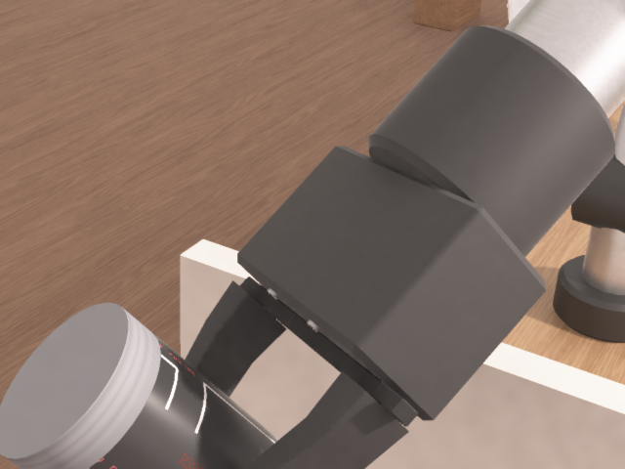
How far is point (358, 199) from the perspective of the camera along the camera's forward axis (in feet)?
1.276

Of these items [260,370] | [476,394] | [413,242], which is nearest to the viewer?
[413,242]

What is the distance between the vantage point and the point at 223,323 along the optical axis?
416mm

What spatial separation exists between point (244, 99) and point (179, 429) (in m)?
2.824

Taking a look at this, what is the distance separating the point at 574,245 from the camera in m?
0.982

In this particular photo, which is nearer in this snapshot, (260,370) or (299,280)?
(299,280)

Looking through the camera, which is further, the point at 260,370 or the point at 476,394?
the point at 260,370

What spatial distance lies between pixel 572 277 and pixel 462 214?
0.544 metres

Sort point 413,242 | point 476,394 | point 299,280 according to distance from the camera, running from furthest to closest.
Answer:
point 476,394, point 299,280, point 413,242

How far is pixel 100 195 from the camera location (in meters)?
2.553

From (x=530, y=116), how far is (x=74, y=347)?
0.555 ft

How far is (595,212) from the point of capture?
0.817m

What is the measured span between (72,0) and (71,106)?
0.973 metres

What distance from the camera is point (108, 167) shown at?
2688mm

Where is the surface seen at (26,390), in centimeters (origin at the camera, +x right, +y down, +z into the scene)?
(-9.4, 5.1, 35.9)

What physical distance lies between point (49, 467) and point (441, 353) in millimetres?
127

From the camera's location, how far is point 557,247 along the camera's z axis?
0.977m

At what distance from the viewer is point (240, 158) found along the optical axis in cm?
277.4

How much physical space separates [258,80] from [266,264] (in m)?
2.904

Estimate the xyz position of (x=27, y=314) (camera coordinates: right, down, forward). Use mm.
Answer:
(-550, 154, 2104)

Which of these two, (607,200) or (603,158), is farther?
(607,200)

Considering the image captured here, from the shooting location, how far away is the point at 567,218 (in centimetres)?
102.8

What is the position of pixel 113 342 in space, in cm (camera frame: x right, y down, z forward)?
(-6.2, 3.4, 34.2)
